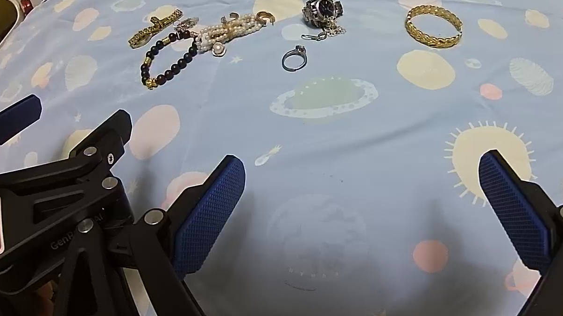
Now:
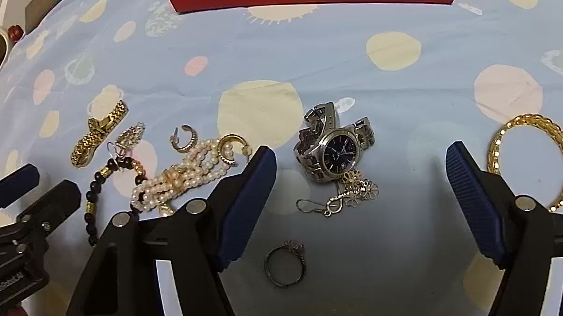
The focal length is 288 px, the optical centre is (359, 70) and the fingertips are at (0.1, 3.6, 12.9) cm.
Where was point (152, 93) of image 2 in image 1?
[203, 5]
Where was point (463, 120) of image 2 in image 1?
[391, 10]
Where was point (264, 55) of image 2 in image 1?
out of view
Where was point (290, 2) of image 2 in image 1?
out of view
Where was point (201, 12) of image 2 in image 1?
out of view
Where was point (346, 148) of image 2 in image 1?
[329, 8]
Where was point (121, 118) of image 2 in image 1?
[178, 18]
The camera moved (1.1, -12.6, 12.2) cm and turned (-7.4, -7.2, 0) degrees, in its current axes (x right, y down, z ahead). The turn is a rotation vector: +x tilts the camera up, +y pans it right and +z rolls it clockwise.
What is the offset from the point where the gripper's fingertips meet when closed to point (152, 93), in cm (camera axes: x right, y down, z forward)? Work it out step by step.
Same point in image 1: (203, 5)
Lens distortion: too large to triangulate
Depth ≈ 16.7 cm
Right of the camera ≈ -14.8 cm
Down from the camera ≈ 1.7 cm
From the fingertips = (right, down, depth) - fingertips = (-14.8, 1.7, 16.7) - (0.1, 3.6, 12.9) = (-14.9, -1.9, 3.8) cm
Between the fingers? no
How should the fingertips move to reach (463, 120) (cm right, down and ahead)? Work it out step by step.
Same point in image 1: (391, 10)
Lens distortion: small
Without the rotation = (391, 10) rotated by (7.4, 7.2, 0) degrees = (430, -32)
Parallax in y = -32 - 120 = -152 px
Pixels from centre = -32 - 70 = -102 px
Depth = (focal length * move down - pixels from centre * move ahead) / parallax = (288 * (-12.6) - (-102) * 12.2) / (-152) = (-3628.8 - (-1244.4)) / (-152) = -2384.4 / (-152) = 15.7 cm
Right of the camera ≈ 6.0 cm
Down from the camera ≈ 2.9 cm
From the fingertips = (right, down, depth) - fingertips = (6.0, 2.9, 15.7) - (0.1, 3.6, 12.9) = (5.9, -0.7, 2.8) cm
Between the fingers? no
